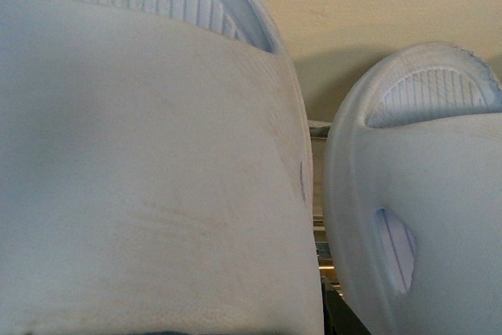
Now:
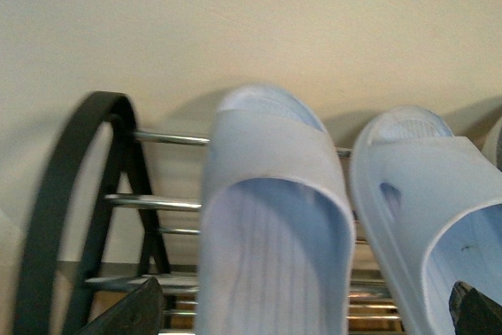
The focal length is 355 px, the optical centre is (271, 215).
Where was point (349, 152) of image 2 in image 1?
[327, 129]
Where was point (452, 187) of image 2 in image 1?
out of view
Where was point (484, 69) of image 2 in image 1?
out of view
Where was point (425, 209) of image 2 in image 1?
[467, 295]
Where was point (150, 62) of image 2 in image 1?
out of view
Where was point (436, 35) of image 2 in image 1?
out of view
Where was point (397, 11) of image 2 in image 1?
out of view
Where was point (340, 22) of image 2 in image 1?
out of view
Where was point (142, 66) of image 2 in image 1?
out of view
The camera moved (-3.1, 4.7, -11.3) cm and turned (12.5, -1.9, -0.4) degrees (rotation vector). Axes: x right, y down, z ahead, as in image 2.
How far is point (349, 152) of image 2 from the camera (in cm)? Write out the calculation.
Same point in image 1: (327, 129)
Lens distortion: small
With the camera's turn undone = (327, 129) rotated by (-12.5, 1.9, 0.4) degrees = (338, 208)
Parallax in y = 208 − 152 = 56 px
Pixels from centre = 208 − 215 = -7 px
Depth = (focal length × move down − pixels from centre × move ahead) / parallax = (355 × 4.7 − (-7) × (-11.3)) / 56 = (1668.5 − 79.1) / 56 = 1589.4 / 56 = 28.4 cm
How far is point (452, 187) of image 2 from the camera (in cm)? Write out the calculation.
Same point in image 1: out of view, so can't triangulate
Estimated depth ≈ 20.3 cm
